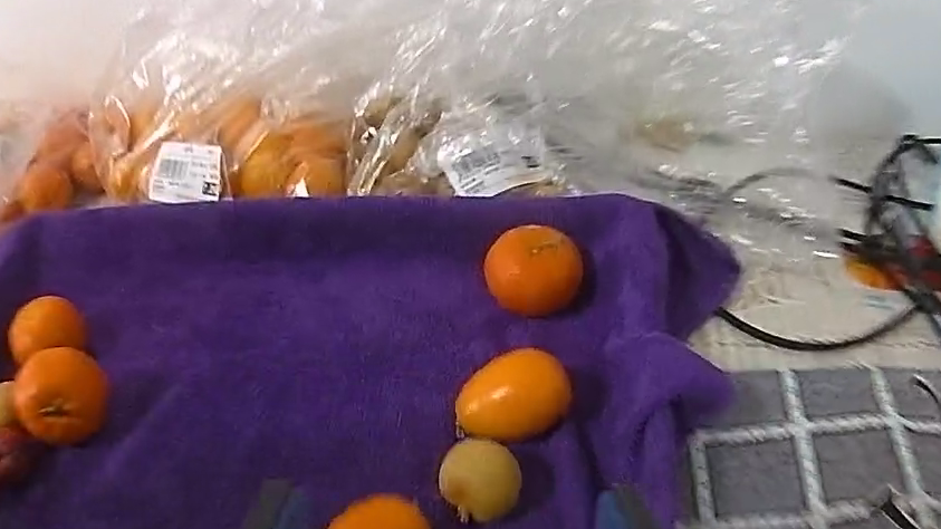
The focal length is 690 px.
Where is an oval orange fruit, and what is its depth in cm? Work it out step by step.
Location: (534, 266)
Edge pixels: (483, 270), (584, 270)
Apparent span = 584 - 483 = 101 px
Actual span: about 4.2 cm
Depth = focal length * actual span / apparent span = 690 * 4.2 / 101 = 28.7 cm
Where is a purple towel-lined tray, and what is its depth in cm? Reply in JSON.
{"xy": [267, 342], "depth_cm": 29.9}
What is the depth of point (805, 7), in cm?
27.1
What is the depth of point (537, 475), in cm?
23.6
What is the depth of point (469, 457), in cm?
22.2
